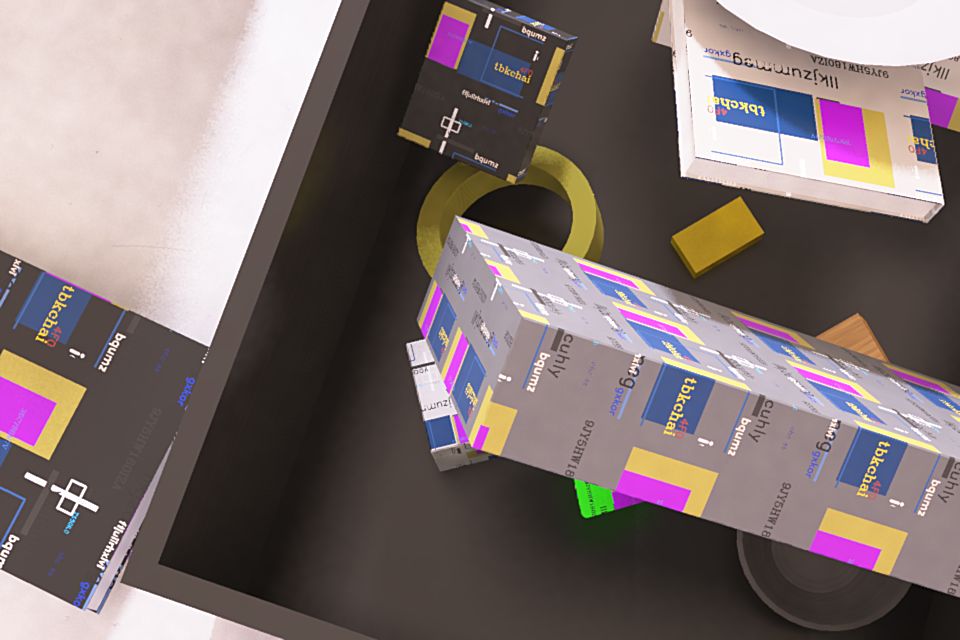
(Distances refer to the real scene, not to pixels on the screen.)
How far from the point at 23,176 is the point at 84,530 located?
23.3 centimetres

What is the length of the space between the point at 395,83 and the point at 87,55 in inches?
9.33

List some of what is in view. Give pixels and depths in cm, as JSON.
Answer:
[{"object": "block", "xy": [717, 237], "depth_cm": 100.8}]

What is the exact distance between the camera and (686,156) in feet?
2.674

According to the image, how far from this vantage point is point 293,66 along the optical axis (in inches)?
41.89

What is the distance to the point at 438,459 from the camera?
95.5 centimetres

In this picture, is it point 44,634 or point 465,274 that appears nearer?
point 465,274

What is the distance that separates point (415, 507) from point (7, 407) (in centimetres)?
24.4

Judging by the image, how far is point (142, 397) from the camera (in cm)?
98.8

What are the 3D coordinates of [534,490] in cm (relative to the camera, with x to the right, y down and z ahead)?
(3.2, 9.9, 99.2)

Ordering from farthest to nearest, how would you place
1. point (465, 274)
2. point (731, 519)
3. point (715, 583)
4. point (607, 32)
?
point (607, 32)
point (715, 583)
point (465, 274)
point (731, 519)

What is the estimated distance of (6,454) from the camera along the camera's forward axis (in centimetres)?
98.4

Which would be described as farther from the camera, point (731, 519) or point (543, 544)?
point (543, 544)

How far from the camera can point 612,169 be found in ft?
3.396

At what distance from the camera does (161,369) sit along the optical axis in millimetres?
991

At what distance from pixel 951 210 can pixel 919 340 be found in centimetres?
8.3

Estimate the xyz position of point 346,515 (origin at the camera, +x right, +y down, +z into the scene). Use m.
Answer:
(-0.078, 0.114, 0.994)

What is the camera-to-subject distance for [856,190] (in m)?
0.826
